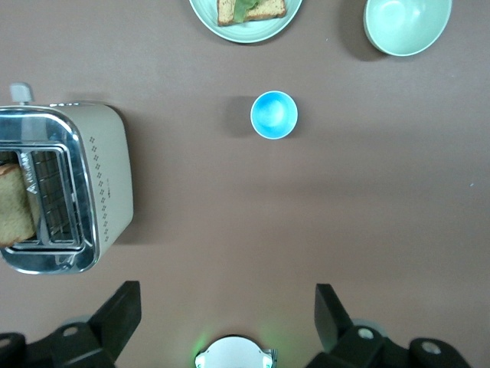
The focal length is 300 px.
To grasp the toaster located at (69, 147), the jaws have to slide left.
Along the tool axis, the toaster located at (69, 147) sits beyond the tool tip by 0.241 m.
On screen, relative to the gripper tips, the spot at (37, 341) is lower.
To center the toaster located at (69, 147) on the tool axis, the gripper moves 0.230 m left and 0.095 m up.
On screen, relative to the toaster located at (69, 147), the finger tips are lower.
